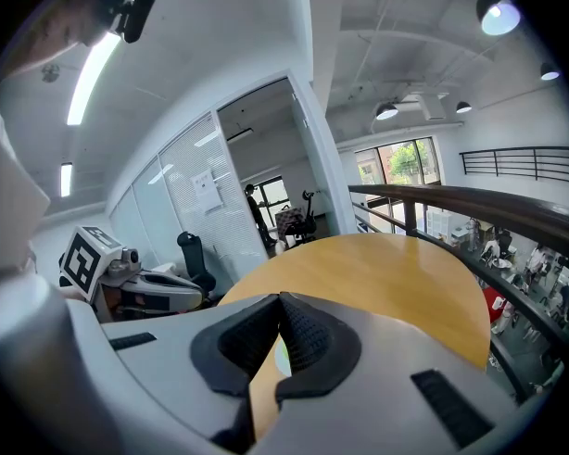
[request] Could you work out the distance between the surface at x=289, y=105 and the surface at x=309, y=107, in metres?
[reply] around 2.57 m
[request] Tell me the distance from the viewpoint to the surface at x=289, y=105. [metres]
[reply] around 2.83 m
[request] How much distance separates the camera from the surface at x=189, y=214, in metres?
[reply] around 1.65 m
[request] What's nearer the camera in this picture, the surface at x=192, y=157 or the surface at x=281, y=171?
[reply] the surface at x=192, y=157
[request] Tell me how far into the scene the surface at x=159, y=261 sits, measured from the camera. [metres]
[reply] around 2.04 m
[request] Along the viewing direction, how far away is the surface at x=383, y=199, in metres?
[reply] around 4.31 m
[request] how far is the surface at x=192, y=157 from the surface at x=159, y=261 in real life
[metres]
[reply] around 1.99 m
